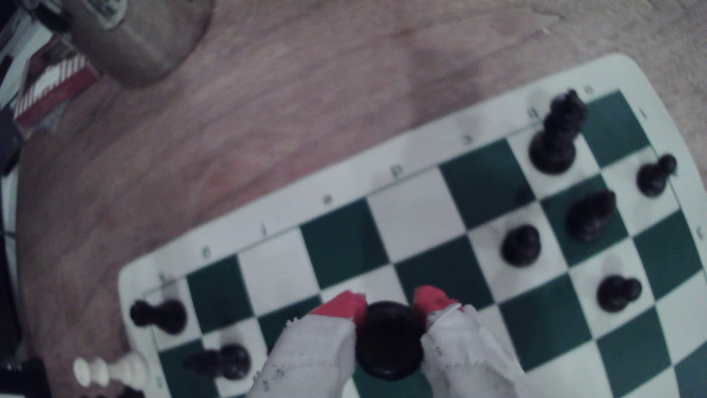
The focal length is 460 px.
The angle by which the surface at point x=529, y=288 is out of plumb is 90 degrees.
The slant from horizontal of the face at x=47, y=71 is 6 degrees.
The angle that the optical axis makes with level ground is 67 degrees.
